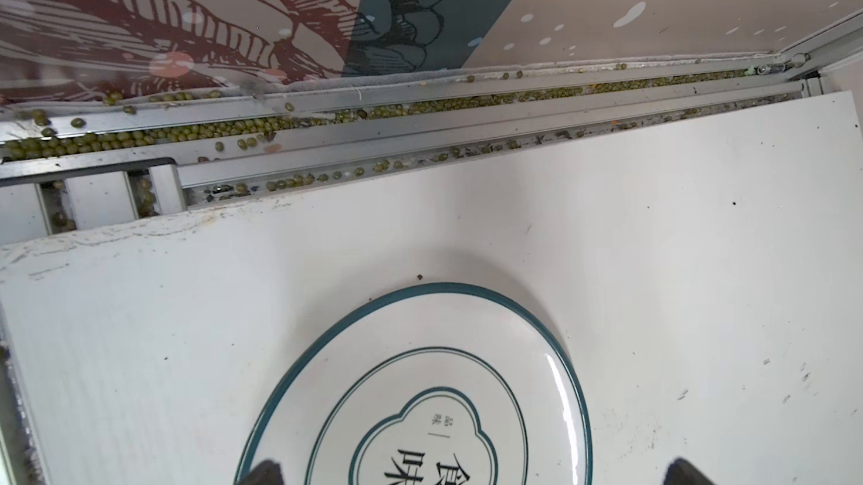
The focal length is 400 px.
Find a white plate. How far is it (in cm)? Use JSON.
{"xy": [423, 424], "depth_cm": 20.0}
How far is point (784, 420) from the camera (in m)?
0.338
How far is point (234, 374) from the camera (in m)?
0.173
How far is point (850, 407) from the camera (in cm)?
38.7
